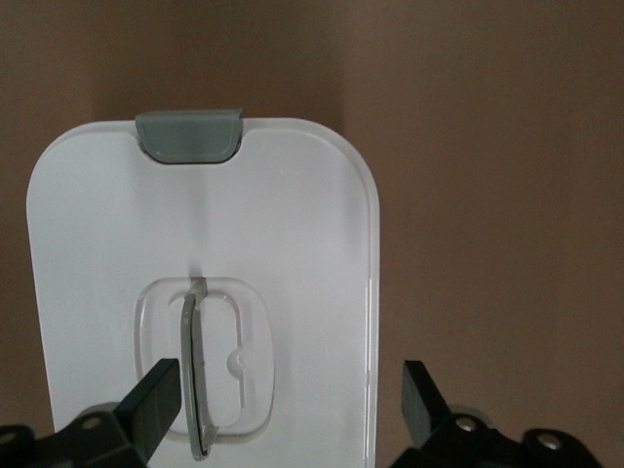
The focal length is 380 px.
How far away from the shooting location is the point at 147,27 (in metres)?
0.37

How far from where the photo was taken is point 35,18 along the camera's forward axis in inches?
14.61

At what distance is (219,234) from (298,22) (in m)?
0.24

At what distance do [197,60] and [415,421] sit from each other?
1.224ft

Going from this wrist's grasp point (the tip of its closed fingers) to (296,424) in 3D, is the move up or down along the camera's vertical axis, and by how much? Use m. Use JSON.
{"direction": "down", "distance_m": 0.072}

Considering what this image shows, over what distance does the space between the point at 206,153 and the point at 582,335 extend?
0.43 metres

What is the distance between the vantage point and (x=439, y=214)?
38.9cm

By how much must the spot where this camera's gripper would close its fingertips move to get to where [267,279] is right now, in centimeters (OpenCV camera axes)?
(-2.1, -3.5, 8.4)

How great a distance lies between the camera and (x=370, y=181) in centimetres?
23.8

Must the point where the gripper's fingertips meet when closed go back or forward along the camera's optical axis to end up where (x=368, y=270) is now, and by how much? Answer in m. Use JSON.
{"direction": "forward", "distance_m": 0.080}

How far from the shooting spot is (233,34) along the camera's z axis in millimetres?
368

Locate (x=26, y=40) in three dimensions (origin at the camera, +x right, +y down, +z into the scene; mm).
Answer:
(-287, -197, 375)

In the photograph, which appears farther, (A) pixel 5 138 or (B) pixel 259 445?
(A) pixel 5 138

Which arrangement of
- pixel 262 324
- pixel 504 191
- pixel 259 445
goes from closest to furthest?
pixel 262 324, pixel 259 445, pixel 504 191

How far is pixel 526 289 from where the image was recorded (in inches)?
15.68

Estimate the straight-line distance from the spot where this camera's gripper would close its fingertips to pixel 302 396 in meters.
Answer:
0.11

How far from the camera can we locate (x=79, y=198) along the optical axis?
0.799 ft

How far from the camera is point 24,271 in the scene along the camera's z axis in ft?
1.35

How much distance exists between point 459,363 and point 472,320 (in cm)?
5.1

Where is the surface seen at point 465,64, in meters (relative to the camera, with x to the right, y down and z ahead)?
(0.146, -0.169, 0.365)

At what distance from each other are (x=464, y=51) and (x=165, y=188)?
12.16 inches

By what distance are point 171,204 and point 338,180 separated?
108 mm

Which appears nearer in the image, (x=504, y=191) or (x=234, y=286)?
(x=234, y=286)

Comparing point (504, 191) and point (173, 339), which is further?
point (504, 191)

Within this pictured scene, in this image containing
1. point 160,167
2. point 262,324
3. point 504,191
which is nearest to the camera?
point 160,167

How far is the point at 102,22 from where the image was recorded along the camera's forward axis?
14.55 inches

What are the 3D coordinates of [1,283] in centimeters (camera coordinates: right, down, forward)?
(-34.7, 5.0, 41.5)
